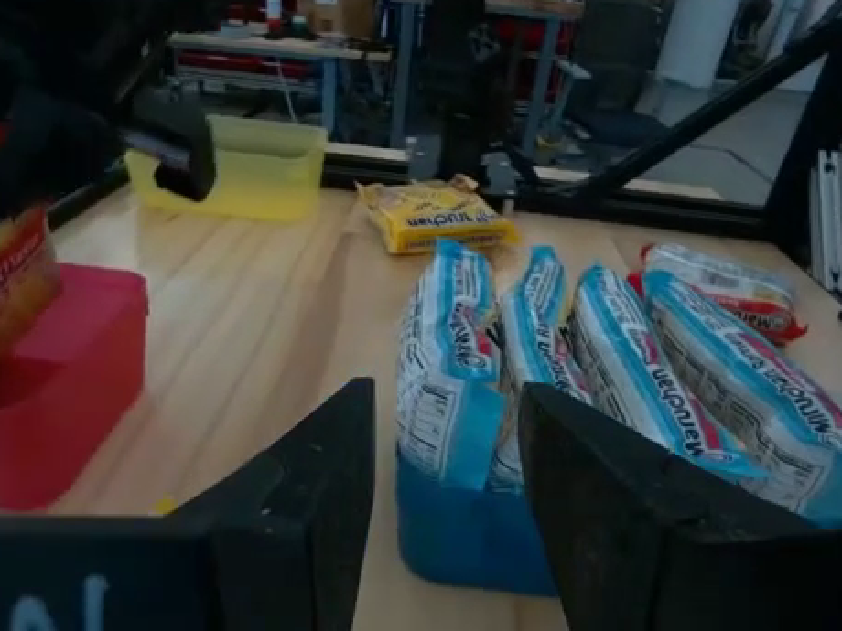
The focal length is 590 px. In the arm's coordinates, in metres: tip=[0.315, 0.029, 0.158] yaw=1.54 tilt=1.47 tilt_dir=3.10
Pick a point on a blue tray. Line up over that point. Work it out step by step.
Blue tray: pixel (462, 540)
Going straight down, the gripper lands: below the picture
Gap right in the picture ≈ 0.024 m
Gap up in the picture ≈ 0.080 m
Picture right, in the arm's axes = (cos(yaw), sin(yaw)) = (cos(1.54), sin(1.54)) = (0.031, 1.000)
Picture up, in the arm's axes = (-sin(yaw), cos(yaw)) = (-1.000, 0.031)
Move = gap right × picture right + gap up × picture up = 0.024 × (0.031, 1.000) + 0.080 × (-1.000, 0.031) = (-0.079, 0.026) m
Target = tip + move = (0.315, 0.029) + (-0.079, 0.026) = (0.236, 0.055) m
Distance to move = √((-0.079)² + 0.026²) = 0.083 m
Lined up before the move (within 0.02 m)? 0.083 ≥ 0.02, so no
